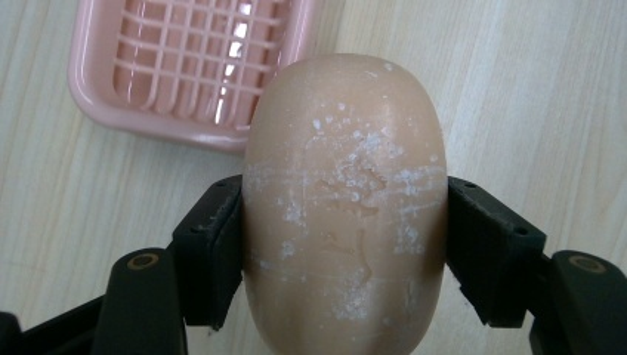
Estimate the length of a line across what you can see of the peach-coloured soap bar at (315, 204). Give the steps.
Real span ≈ 5.1 cm
Edges: (244, 204), (445, 204)
Span in pixels = 445 − 244 = 201 px
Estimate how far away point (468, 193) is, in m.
0.084
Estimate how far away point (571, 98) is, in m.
0.148
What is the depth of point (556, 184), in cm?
14.9
